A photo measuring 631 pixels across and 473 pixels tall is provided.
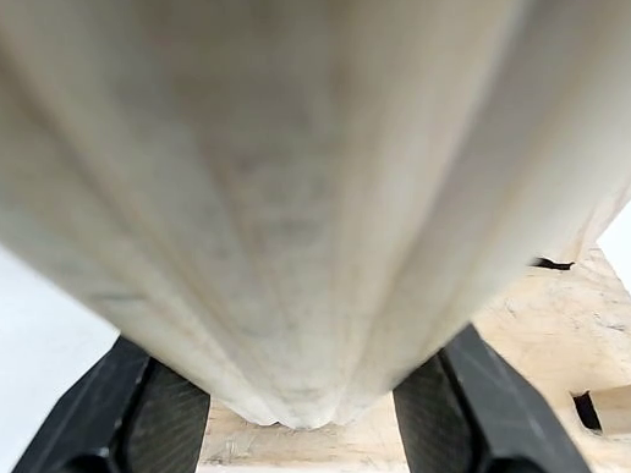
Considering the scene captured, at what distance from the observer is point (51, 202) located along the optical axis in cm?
4.2

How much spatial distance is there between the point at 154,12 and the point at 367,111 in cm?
2.0

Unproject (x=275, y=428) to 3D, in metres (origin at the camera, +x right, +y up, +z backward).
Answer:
(-0.012, -0.058, -0.108)

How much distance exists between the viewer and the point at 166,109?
0.04 meters

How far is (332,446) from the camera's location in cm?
10.6

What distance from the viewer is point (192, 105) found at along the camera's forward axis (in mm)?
36

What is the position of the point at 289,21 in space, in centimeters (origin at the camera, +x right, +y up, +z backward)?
(-0.2, 1.7, -3.2)

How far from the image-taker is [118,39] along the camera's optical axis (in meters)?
0.03

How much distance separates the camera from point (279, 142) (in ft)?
0.12

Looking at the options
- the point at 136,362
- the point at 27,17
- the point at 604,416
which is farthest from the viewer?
the point at 604,416

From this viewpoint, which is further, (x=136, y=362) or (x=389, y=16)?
(x=136, y=362)

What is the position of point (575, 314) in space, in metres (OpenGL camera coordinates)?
(0.120, -0.036, -0.174)

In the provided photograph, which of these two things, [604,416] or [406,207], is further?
[604,416]

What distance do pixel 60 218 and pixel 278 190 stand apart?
0.03 meters

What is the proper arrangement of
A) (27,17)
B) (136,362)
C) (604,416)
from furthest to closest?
(604,416) > (136,362) > (27,17)

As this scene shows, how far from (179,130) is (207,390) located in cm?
5.7

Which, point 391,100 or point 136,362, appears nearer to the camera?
point 391,100

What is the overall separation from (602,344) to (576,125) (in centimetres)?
16.9

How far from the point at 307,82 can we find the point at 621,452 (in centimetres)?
17.0

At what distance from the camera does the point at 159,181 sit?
40 millimetres

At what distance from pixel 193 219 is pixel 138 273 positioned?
14mm

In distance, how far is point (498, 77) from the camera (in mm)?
36

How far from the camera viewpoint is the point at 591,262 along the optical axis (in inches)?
7.96
